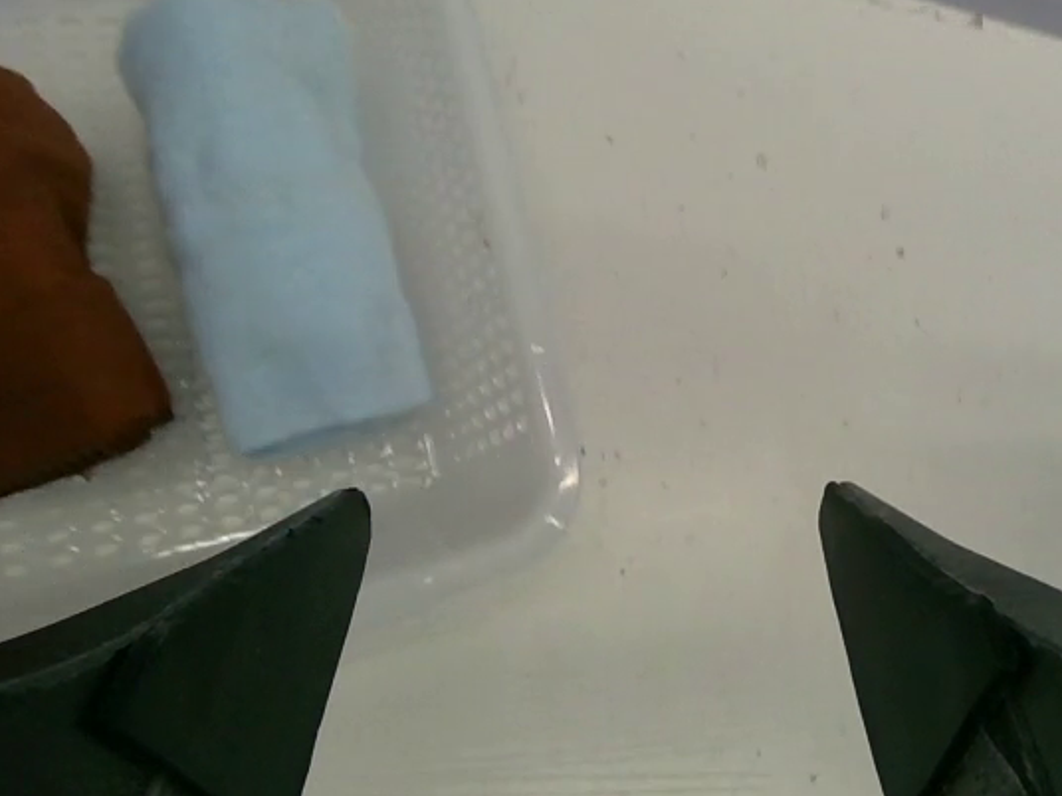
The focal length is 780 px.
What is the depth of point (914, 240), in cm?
50.0
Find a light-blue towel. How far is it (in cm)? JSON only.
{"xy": [236, 70], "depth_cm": 29.8}
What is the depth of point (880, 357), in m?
0.468
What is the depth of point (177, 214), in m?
0.294
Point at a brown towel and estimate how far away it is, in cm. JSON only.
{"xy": [78, 383], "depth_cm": 26.9}
